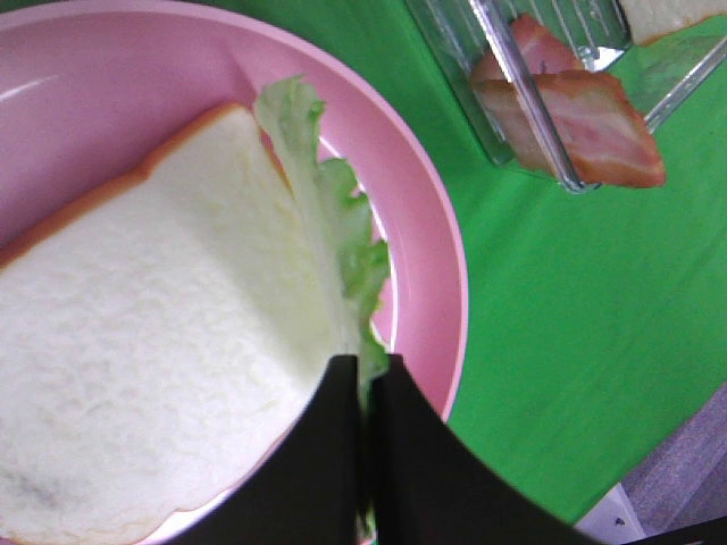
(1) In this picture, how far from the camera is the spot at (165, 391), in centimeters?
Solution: approximately 17.0 cm
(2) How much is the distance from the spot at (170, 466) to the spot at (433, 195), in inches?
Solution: approximately 4.9 in
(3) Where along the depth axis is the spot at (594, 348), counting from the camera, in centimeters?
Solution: approximately 30.0 cm
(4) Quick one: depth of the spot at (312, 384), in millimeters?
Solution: approximately 195 mm
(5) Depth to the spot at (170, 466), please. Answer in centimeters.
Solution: approximately 17.7 cm
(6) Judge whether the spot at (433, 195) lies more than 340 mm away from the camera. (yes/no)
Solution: no
